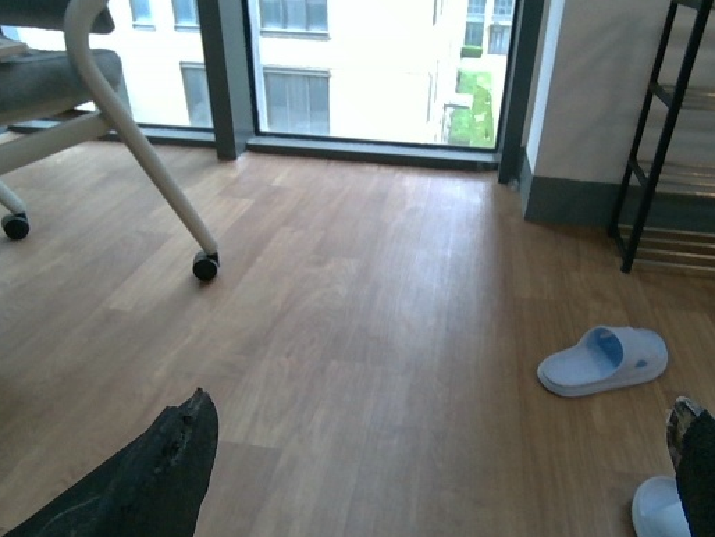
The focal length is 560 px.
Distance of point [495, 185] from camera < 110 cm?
No.
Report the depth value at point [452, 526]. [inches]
I'd estimate 24.6 in.
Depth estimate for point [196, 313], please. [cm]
That's 101.1 cm.
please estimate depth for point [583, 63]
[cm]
I'd say 116.5 cm.
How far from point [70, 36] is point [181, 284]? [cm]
Roughly 47.6 cm in a straight line.
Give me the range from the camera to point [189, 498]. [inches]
Approximately 3.5 in.
